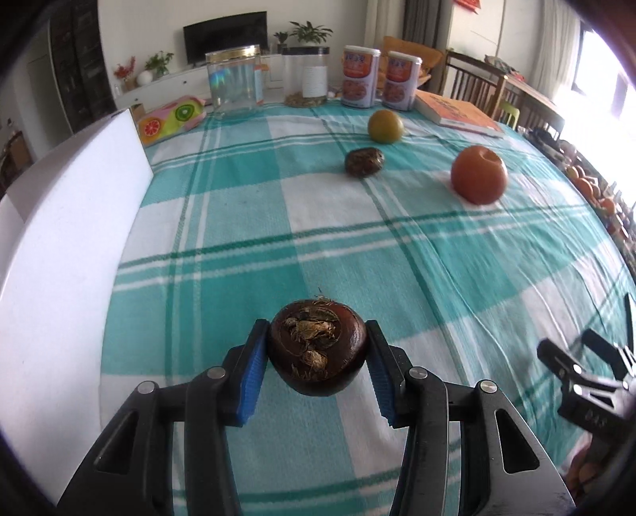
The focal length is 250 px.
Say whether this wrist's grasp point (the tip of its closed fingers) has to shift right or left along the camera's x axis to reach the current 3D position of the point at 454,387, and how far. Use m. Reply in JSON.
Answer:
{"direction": "right", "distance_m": 0.050}

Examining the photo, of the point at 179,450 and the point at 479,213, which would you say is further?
the point at 479,213

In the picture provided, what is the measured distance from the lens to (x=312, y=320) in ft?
0.333

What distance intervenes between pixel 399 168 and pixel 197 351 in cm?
26.3

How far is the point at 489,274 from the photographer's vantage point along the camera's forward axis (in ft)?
0.561

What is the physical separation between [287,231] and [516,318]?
0.666 ft

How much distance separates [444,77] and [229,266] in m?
2.495

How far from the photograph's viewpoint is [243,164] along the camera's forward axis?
0.823ft

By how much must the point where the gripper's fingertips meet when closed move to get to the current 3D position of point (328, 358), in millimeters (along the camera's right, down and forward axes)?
(5, 3, -39)

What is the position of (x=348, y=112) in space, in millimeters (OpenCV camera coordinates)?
(56, -252, 356)

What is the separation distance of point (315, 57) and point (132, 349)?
45.4cm

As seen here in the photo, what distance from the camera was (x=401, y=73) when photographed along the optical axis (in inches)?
12.82

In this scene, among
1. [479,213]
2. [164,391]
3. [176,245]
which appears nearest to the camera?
[164,391]

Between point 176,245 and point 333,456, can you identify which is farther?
point 176,245

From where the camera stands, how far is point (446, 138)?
12.83 inches

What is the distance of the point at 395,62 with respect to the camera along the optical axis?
315 millimetres

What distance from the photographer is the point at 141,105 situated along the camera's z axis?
64.72 inches

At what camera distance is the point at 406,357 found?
8.4 cm

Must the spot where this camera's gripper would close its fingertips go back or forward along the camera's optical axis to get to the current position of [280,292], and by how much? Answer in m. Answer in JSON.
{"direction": "forward", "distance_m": 0.028}

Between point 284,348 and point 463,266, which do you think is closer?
point 284,348

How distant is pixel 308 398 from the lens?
120mm

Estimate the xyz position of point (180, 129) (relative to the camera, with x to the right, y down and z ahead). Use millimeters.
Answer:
(-214, -211, 306)

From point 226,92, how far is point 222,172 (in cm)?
19.9

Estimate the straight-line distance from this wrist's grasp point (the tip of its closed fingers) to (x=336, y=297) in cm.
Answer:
3.3

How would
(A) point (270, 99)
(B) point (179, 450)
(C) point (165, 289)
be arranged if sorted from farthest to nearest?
1. (A) point (270, 99)
2. (C) point (165, 289)
3. (B) point (179, 450)

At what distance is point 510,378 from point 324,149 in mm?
295

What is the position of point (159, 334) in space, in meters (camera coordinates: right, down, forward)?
(-0.104, 0.048, 0.136)
